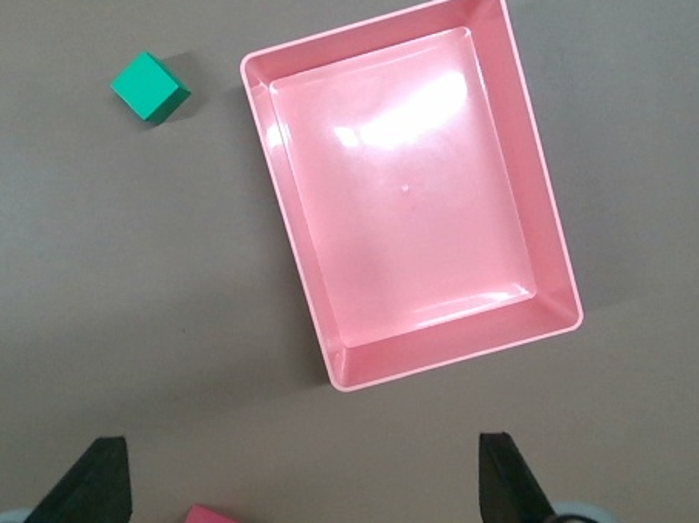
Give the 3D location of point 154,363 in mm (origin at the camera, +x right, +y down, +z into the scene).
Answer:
(-215, 112, 661)

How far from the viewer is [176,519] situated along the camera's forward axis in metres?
0.690

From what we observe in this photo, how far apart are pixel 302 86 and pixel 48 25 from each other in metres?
0.275

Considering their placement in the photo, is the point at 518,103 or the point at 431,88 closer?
the point at 518,103

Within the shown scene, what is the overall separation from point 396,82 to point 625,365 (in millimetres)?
395

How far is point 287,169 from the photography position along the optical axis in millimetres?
613

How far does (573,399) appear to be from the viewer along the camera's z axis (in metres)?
0.665

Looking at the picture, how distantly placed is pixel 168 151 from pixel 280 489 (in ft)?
1.298

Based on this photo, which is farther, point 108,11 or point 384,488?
point 384,488

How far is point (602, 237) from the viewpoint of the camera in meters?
0.636

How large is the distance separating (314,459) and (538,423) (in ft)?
0.822

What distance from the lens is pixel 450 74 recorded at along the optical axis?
607mm

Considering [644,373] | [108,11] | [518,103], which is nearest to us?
[518,103]

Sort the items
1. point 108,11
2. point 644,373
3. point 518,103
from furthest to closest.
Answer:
1. point 644,373
2. point 108,11
3. point 518,103

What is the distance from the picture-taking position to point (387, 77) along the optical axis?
60.9cm

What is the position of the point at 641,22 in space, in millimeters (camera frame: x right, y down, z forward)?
(301, -247, 600)

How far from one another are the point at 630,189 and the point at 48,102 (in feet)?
2.047

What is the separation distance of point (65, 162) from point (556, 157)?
0.522 meters

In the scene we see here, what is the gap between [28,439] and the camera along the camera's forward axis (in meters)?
0.676

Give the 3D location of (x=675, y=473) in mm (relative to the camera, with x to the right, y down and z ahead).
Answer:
(364, 236, 678)

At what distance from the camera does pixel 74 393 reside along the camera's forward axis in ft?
2.188

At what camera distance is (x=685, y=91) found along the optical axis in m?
0.611
